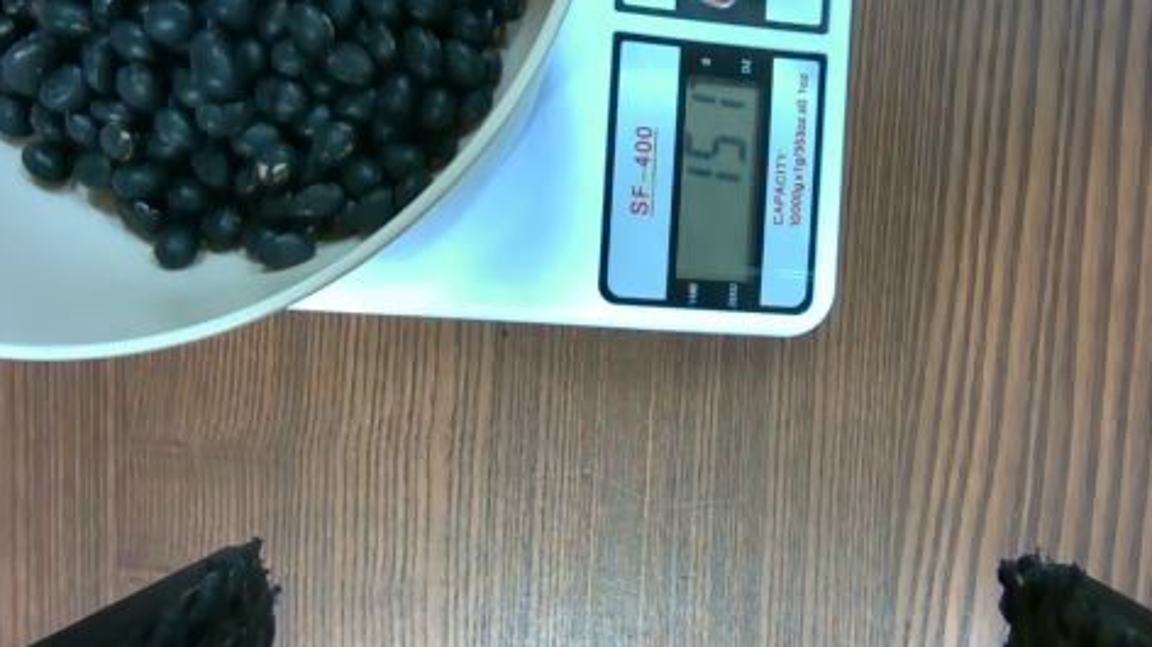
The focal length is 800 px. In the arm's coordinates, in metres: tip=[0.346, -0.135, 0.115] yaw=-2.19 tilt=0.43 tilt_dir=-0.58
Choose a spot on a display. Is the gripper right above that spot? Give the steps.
Display: at (718, 157)
Going straight down, the gripper lands at: (661, 423)
Gap right in the image ≈ 0.014 m
Gap up in the image ≈ 0.071 m
Image right, in the arm's axes = (cos(yaw), sin(yaw)) = (cos(-2.19), sin(-2.19)) = (-0.580, -0.814)
Image up, in the arm's axes = (-sin(yaw), cos(yaw)) = (0.814, -0.580)
Move = gap right · image right + gap up · image up = 0.014 · (-0.580, -0.814) + 0.071 · (0.814, -0.580) = (0.050, -0.053) m
New position = tip + move = (0.346, -0.135) + (0.050, -0.053) = (0.396, -0.188) m
Distance to move = √(0.050² + (-0.053)²) = 0.073 m
Lined up (within 0.02 m)? 0.073 ≥ 0.02, so no
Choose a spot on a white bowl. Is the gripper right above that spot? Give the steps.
White bowl: at (18, 277)
Going straight down, the gripper lands at: (661, 423)
Gap right in the image ≈ -0.119 m
Gap up in the image ≈ 0.039 m
Image right, in the arm's axes = (cos(yaw), sin(yaw)) = (cos(-2.19), sin(-2.19)) = (-0.580, -0.814)
Image up, in the arm's axes = (-sin(yaw), cos(yaw)) = (0.814, -0.580)
Move = gap right · image right + gap up · image up = -0.119 · (-0.580, -0.814) + 0.039 · (0.814, -0.580) = (0.101, 0.074) m
New position = tip + move = (0.346, -0.135) + (0.101, 0.074) = (0.447, -0.061) m
Distance to move = √(0.101² + 0.074²) = 0.125 m
Lined up (within 0.02 m)? 0.125 ≥ 0.02, so no
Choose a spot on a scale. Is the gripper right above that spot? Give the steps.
Scale: at (652, 216)
Going straight down, the gripper lands at: (661, 423)
Gap right in the image ≈ -0.002 m
Gap up in the image ≈ 0.056 m
Image right, in the arm's axes = (cos(yaw), sin(yaw)) = (cos(-2.19), sin(-2.19)) = (-0.580, -0.814)
Image up, in the arm's axes = (-sin(yaw), cos(yaw)) = (0.814, -0.580)
Move = gap right · image right + gap up · image up = -0.002 · (-0.580, -0.814) + 0.056 · (0.814, -0.580) = (0.047, -0.031) m
New position = tip + move = (0.346, -0.135) + (0.047, -0.031) = (0.393, -0.166) m
Distance to move = √(0.047² + (-0.031)²) = 0.056 m
Lined up (within 0.02 m)? 0.056 ≥ 0.02, so no
